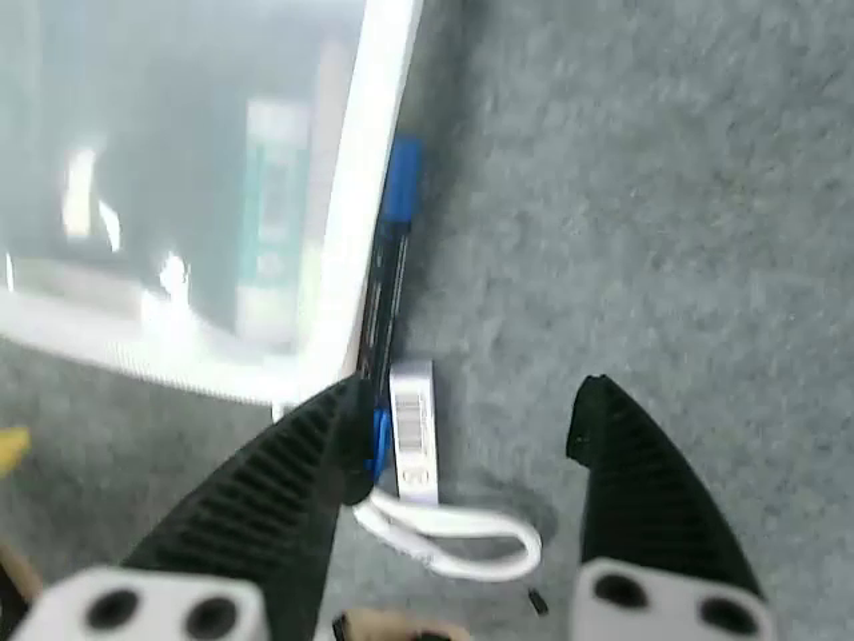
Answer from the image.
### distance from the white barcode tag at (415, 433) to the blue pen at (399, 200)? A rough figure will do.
9 cm

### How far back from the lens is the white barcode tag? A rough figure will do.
23 cm

